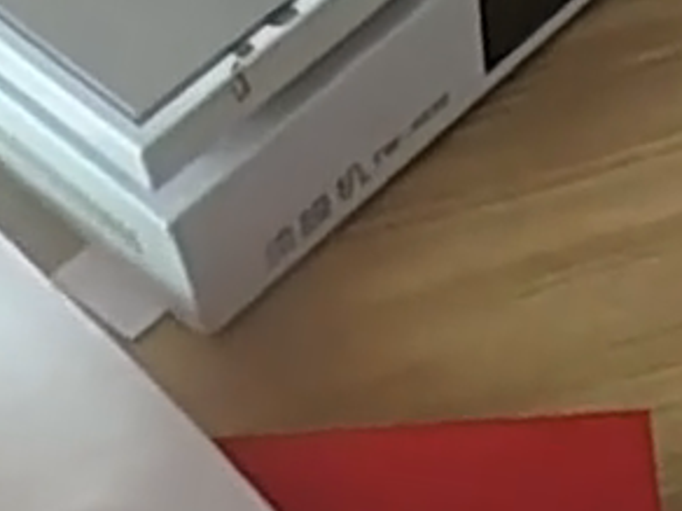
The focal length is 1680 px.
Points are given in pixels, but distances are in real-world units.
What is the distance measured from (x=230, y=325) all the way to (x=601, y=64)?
208 mm

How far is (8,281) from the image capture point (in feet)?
2.126

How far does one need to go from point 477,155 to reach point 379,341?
98mm

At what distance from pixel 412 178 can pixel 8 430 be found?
229mm

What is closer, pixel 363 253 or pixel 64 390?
pixel 64 390

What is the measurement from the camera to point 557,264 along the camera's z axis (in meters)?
0.696

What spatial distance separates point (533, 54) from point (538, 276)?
117mm

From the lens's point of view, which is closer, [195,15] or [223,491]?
[223,491]

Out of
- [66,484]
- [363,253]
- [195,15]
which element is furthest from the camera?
[363,253]

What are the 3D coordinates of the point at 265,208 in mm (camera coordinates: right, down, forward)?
(-29, -18, 653)

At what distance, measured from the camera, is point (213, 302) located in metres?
0.660

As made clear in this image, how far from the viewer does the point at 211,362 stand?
0.683m

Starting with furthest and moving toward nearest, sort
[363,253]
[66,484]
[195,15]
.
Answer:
1. [363,253]
2. [195,15]
3. [66,484]

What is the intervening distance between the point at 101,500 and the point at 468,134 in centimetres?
27.5

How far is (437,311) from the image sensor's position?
0.690 metres

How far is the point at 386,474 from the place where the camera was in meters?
0.566

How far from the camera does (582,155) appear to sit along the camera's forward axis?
0.725 meters

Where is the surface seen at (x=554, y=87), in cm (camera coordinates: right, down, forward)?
(9.5, -7.5, 74.6)

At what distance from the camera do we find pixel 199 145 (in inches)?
23.57

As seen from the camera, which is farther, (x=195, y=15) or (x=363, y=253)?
(x=363, y=253)

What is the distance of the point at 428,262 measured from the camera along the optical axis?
0.701 m

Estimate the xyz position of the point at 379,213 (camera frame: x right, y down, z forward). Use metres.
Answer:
(0.016, -0.018, 0.712)

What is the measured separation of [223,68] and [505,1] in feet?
0.531
